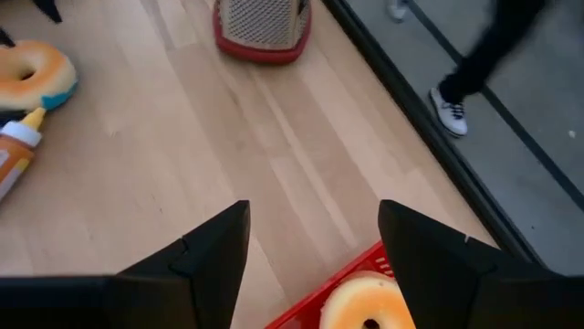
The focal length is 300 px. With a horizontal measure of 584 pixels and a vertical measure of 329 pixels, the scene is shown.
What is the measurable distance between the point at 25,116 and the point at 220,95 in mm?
192

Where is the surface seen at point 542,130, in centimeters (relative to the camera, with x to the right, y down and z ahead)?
(132.2, -16.7, 154.5)

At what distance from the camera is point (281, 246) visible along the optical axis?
11.77 inches

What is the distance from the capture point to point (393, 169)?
35.2 centimetres

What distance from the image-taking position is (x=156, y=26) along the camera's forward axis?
373mm

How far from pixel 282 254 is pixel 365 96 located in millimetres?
224

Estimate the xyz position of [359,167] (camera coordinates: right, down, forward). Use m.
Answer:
(0.081, 0.006, 0.346)

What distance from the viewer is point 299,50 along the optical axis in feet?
1.213

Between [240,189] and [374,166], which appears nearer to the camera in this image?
[240,189]

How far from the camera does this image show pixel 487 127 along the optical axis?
1491 mm

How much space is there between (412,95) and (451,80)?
4.091 ft

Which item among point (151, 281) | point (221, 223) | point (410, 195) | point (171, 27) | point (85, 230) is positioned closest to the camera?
point (151, 281)

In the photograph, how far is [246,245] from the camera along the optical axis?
0.322 feet

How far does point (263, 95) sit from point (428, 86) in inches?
55.13

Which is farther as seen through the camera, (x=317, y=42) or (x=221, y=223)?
(x=317, y=42)

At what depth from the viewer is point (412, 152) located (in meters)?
0.365

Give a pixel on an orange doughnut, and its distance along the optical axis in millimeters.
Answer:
(362, 306), 233 millimeters

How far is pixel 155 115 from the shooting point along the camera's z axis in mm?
329
